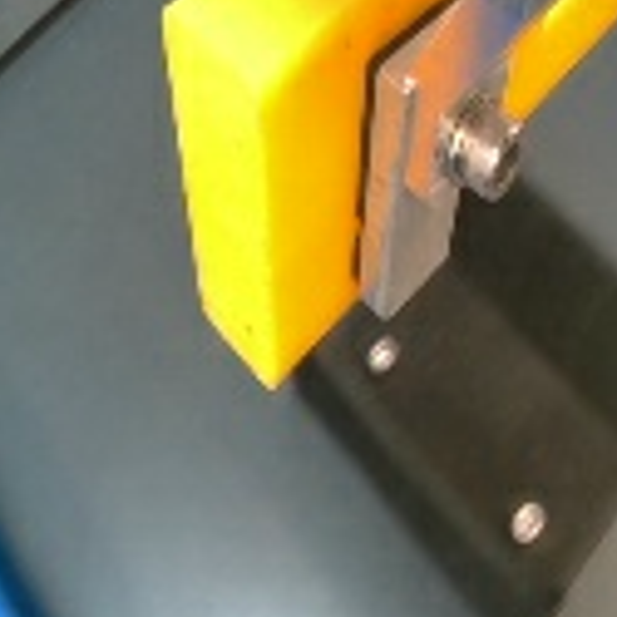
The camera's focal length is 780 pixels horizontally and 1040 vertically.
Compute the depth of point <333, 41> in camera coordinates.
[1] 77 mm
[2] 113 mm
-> [2]
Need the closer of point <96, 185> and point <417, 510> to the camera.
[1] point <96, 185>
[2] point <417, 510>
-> [2]
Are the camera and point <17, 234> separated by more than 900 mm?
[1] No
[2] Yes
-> [1]
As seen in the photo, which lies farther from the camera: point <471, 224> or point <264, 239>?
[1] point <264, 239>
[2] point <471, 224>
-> [2]
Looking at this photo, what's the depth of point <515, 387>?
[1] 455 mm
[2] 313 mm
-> [2]
